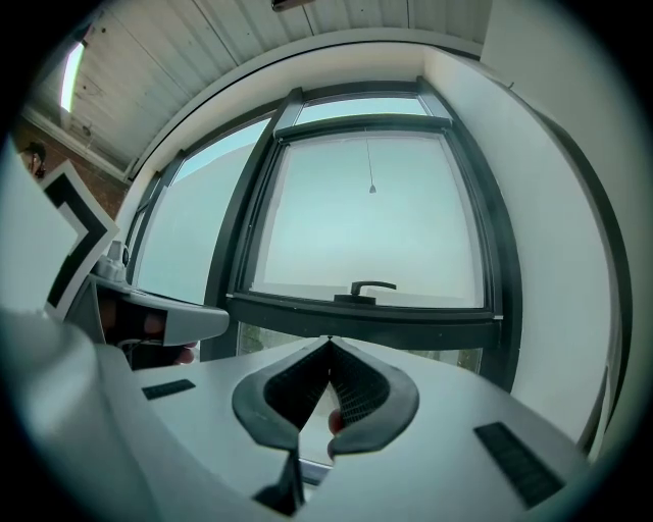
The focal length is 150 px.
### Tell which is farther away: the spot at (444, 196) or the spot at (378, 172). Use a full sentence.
Comparing the spot at (444, 196) with the spot at (378, 172), the object at greater depth is the spot at (378, 172).

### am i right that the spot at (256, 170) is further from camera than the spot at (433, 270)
Yep

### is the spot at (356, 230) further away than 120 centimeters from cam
Nope

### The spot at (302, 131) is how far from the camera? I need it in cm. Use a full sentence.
The camera is separated from the spot at (302, 131) by 58.7 centimeters.

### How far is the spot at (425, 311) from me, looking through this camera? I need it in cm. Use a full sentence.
The photo places the spot at (425, 311) at a depth of 33.7 centimeters.

